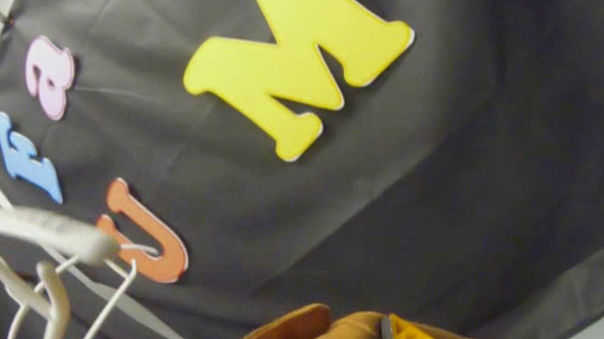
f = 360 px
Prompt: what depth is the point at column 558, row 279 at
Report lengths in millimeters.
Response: 745 mm.

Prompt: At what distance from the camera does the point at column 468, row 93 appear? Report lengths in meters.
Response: Roughly 0.557 m from the viewpoint.

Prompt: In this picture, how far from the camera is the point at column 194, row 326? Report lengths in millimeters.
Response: It's about 923 mm away.

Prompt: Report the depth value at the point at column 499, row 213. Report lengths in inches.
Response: That's 25.7 in.

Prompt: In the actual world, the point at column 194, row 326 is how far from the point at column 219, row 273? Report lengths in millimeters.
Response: 290 mm

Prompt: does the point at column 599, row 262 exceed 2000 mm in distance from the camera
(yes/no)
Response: No

